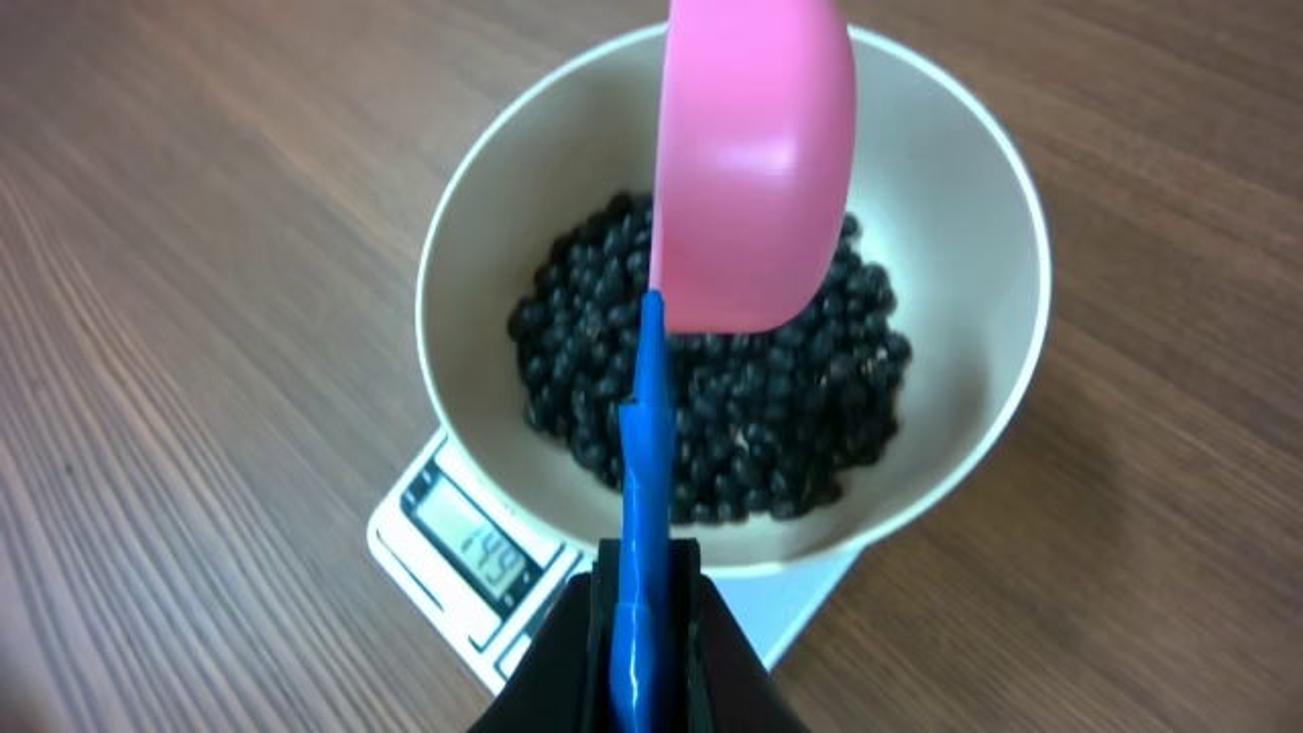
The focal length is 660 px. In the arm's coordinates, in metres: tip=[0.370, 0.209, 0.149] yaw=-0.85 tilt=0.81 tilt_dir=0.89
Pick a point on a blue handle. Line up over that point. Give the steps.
Blue handle: pixel (640, 640)
Spot straight below the gripper: (643, 607)
Gap right in the image ≈ 0.004 m
Gap up in the image ≈ -0.003 m
Image right, in the arm's axes = (cos(yaw), sin(yaw)) = (cos(-0.85), sin(-0.85)) = (0.660, -0.751)
Image up, in the arm's axes = (-sin(yaw), cos(yaw)) = (0.751, 0.660)
Move = gap right × image right + gap up × image up = 0.004 × (0.660, -0.751) + (-0.003) × (0.751, 0.660) = (0.000, -0.005) m
New position = tip + move = (0.370, 0.209) + (0.000, -0.005) = (0.370, 0.204) m
Distance to move = √(0.000² + (-0.005)²) = 0.005 m
Lined up to begin with (within 0.02 m)? 0.005 < 0.02, so yes
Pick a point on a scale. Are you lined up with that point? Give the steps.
Scale: pixel (477, 569)
Spot straight below the gripper: (643, 607)
Gap right in the image ≈ -0.090 m
Gap up in the image ≈ 0.016 m
Image right, in the arm's axes = (cos(yaw), sin(yaw)) = (cos(-0.85), sin(-0.85)) = (0.660, -0.751)
Image up, in the arm's axes = (-sin(yaw), cos(yaw)) = (0.751, 0.660)
Move = gap right × image right + gap up × image up = -0.090 × (0.660, -0.751) + 0.016 × (0.751, 0.660) = (-0.047, 0.078) m
New position = tip + move = (0.370, 0.209) + (-0.047, 0.078) = (0.323, 0.287) m
Distance to move = √((-0.047)² + 0.078²) = 0.091 m
Lined up (within 0.02 m)? 0.091 ≥ 0.02, so no
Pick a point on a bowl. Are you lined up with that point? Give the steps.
Bowl: pixel (943, 202)
Spot straight below the gripper: (643, 607)
Gap right in the image ≈ 0.075 m
Gap up in the image ≈ 0.114 m
Image right, in the arm's axes = (cos(yaw), sin(yaw)) = (cos(-0.85), sin(-0.85)) = (0.660, -0.751)
Image up, in the arm's axes = (-sin(yaw), cos(yaw)) = (0.751, 0.660)
Move = gap right × image right + gap up × image up = 0.075 × (0.660, -0.751) + 0.114 × (0.751, 0.660) = (0.135, 0.019) m
New position = tip + move = (0.370, 0.209) + (0.135, 0.019) = (0.505, 0.228) m
Distance to move = √(0.135² + 0.019²) = 0.136 m
Lined up (within 0.02 m)? 0.136 ≥ 0.02, so no
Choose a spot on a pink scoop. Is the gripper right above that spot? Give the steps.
Pink scoop: pixel (758, 92)
Spot straight below the gripper: (643, 607)
Gap right in the image ≈ 0.021 m
Gap up in the image ≈ 0.077 m
Image right, in the arm's axes = (cos(yaw), sin(yaw)) = (cos(-0.85), sin(-0.85)) = (0.660, -0.751)
Image up, in the arm's axes = (-sin(yaw), cos(yaw)) = (0.751, 0.660)
Move = gap right × image right + gap up × image up = 0.021 × (0.660, -0.751) + 0.077 × (0.751, 0.660) = (0.072, 0.035) m
New position = tip + move = (0.370, 0.209) + (0.072, 0.035) = (0.442, 0.244) m
Distance to move = √(0.072² + 0.035²) = 0.080 m
Lined up (within 0.02 m)? 0.080 ≥ 0.02, so no
